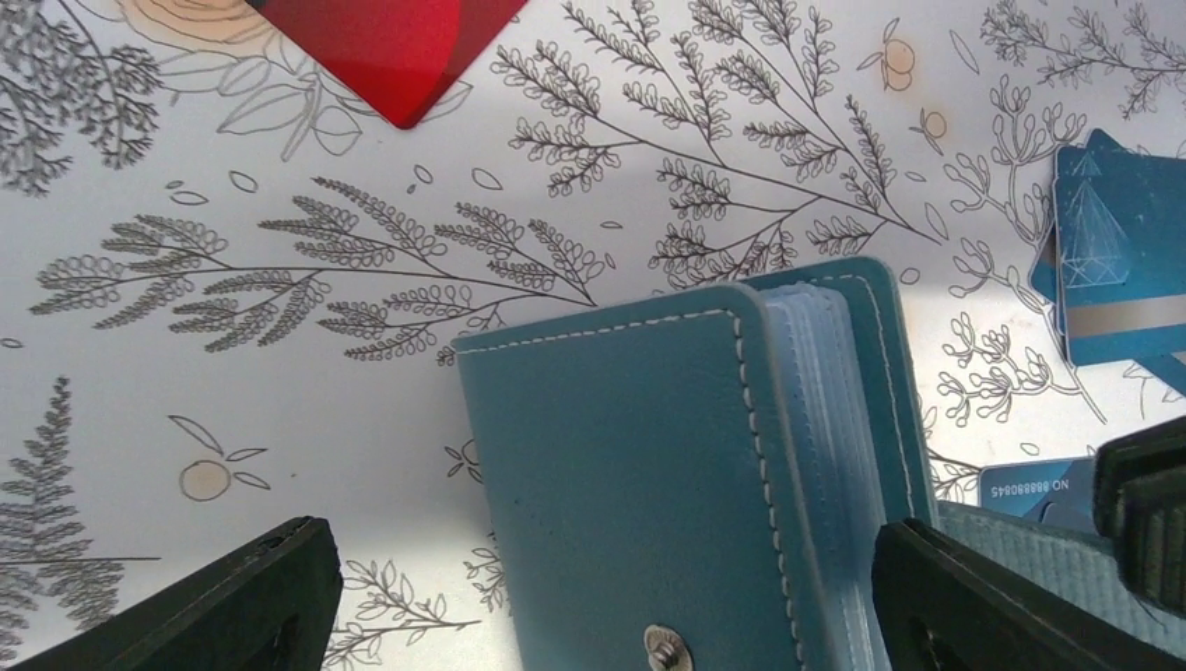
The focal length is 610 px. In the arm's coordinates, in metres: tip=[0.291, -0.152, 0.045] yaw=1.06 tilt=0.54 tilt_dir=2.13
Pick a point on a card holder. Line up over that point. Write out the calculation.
Card holder: at (660, 489)
Spot straight below the gripper: (607, 552)
Gap right in the image ≈ 0.005 m
Gap up in the image ≈ 0.012 m
Image right, in the arm's axes = (cos(yaw), sin(yaw)) = (cos(1.06), sin(1.06)) = (0.489, 0.872)
Image up, in the arm's axes = (-sin(yaw), cos(yaw)) = (-0.872, 0.489)
Move = gap right · image right + gap up · image up = 0.005 · (0.489, 0.872) + 0.012 · (-0.872, 0.489) = (-0.008, 0.010) m
New position = tip + move = (0.291, -0.152) + (-0.008, 0.010) = (0.283, -0.142) m
Length of the move = √((-0.008)² + 0.010²) = 0.013 m
Lined up before the move (within 0.02 m)? 0.013 < 0.02, so yes
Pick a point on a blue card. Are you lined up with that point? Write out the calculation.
Blue card: at (1039, 492)
Spot straight below the gripper: (607, 552)
Gap right in the image ≈ 0.137 m
Gap up in the image ≈ -0.009 m (as if seen from straight overhead; perspective puts the point's pixel above the landing spot)
Image right, in the arm's axes = (cos(yaw), sin(yaw)) = (cos(1.06), sin(1.06)) = (0.489, 0.872)
Image up, in the arm's axes = (-sin(yaw), cos(yaw)) = (-0.872, 0.489)
Move = gap right · image right + gap up · image up = 0.137 · (0.489, 0.872) + (-0.009) · (-0.872, 0.489) = (0.075, 0.115) m
New position = tip + move = (0.291, -0.152) + (0.075, 0.115) = (0.366, -0.037) m
Length of the move = √(0.075² + 0.115²) = 0.137 m
Lined up (within 0.02 m)? 0.137 ≥ 0.02, so no
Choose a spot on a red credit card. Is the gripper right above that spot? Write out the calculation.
Red credit card: at (397, 48)
Spot straight below the gripper: (607, 552)
Gap right in the image ≈ -0.033 m
Gap up in the image ≈ 0.096 m
Image right, in the arm's axes = (cos(yaw), sin(yaw)) = (cos(1.06), sin(1.06)) = (0.489, 0.872)
Image up, in the arm's axes = (-sin(yaw), cos(yaw)) = (-0.872, 0.489)
Move = gap right · image right + gap up · image up = -0.033 · (0.489, 0.872) + 0.096 · (-0.872, 0.489) = (-0.100, 0.018) m
New position = tip + move = (0.291, -0.152) + (-0.100, 0.018) = (0.191, -0.134) m
Length of the move = √((-0.100)² + 0.018²) = 0.102 m
Lined up (within 0.02 m)? 0.102 ≥ 0.02, so no
